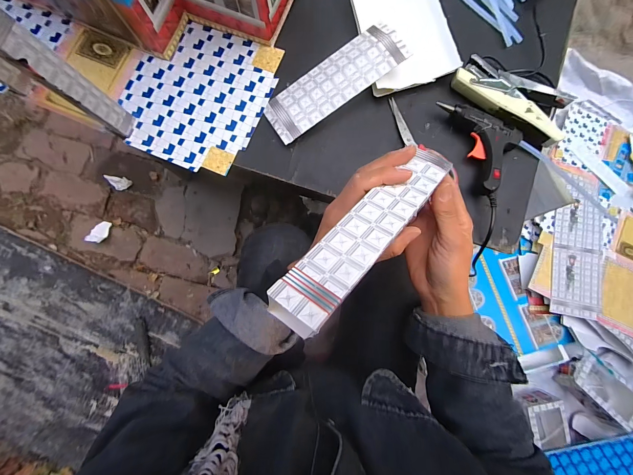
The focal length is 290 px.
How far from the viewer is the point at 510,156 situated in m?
0.411

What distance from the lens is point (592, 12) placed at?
1.032 metres

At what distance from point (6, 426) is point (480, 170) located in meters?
1.319

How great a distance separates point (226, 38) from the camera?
46.0 centimetres

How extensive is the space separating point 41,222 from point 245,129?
36.43 inches

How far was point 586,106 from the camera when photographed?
905mm

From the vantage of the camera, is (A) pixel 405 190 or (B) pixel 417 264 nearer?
(A) pixel 405 190

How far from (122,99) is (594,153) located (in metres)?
1.244

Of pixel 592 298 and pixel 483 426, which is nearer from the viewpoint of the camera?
pixel 483 426

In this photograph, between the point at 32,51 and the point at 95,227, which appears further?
the point at 95,227

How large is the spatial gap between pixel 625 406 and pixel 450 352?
860 millimetres

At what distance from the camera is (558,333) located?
32.64 inches

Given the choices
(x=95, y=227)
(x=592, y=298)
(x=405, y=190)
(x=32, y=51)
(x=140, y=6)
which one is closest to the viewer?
(x=405, y=190)

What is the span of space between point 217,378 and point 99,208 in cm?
90.1

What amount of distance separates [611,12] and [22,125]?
2081mm

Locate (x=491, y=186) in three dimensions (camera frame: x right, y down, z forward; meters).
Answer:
(0.231, -0.067, 0.385)

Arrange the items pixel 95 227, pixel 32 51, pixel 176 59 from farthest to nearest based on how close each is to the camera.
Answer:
1. pixel 95 227
2. pixel 176 59
3. pixel 32 51

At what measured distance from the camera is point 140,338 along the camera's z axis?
0.872m

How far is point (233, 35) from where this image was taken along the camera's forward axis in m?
0.460

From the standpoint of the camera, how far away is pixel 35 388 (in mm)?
838

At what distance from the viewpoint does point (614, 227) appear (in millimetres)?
847

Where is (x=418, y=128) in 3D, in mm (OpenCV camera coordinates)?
(150, -161, 430)

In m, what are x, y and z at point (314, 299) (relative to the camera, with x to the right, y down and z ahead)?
(-0.001, 0.040, 0.189)
